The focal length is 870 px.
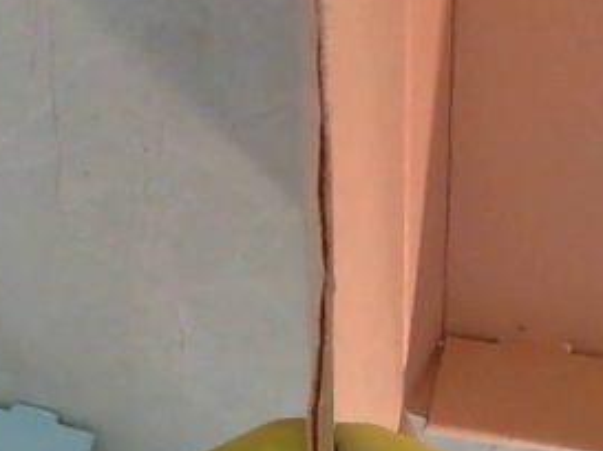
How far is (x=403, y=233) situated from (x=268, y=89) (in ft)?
0.26

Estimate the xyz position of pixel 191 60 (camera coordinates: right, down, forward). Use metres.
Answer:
(-0.033, -0.049, 0.255)

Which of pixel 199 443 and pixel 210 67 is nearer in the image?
pixel 210 67

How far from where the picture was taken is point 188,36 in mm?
252

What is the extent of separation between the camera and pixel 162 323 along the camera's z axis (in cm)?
29.9

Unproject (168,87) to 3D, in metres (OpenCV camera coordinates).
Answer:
(-0.040, -0.042, 0.261)

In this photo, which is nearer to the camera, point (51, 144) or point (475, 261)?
point (475, 261)

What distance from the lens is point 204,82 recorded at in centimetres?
25.7

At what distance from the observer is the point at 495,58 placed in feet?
0.74

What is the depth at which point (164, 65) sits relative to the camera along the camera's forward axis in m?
0.26

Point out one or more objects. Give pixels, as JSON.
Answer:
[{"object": "long lid panel", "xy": [361, 54]}]

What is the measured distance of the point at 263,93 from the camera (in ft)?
0.83

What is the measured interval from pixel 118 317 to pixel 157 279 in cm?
2.3

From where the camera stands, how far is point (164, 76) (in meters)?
0.26

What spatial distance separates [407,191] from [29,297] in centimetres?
16.5

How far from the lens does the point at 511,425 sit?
23.3 cm

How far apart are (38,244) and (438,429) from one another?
14.9cm

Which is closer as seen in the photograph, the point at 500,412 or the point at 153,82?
the point at 500,412
